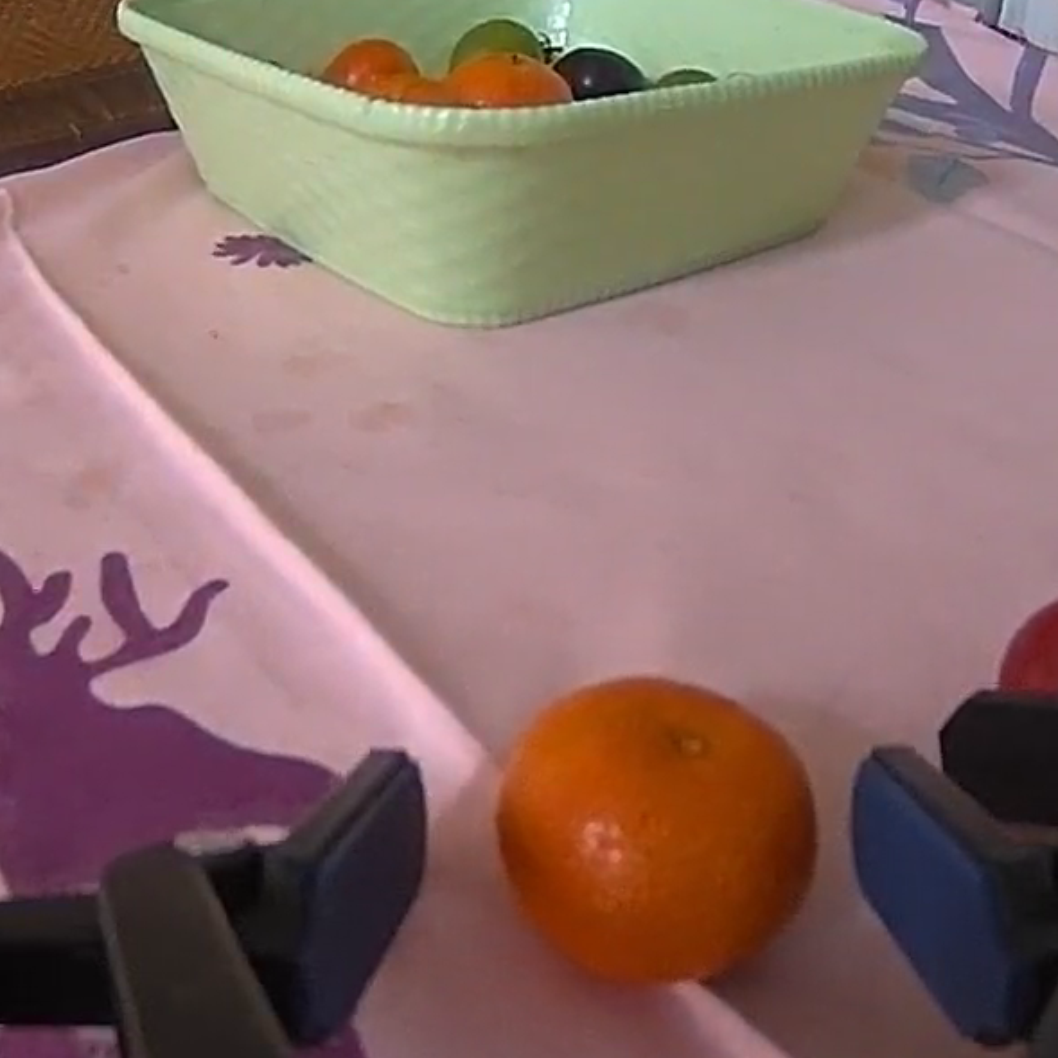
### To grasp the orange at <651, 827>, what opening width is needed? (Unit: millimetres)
Close to 35 millimetres.

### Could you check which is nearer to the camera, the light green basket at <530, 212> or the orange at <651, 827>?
The orange sits closer.

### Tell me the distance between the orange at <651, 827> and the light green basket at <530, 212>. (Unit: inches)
Looks like 6.3 inches.

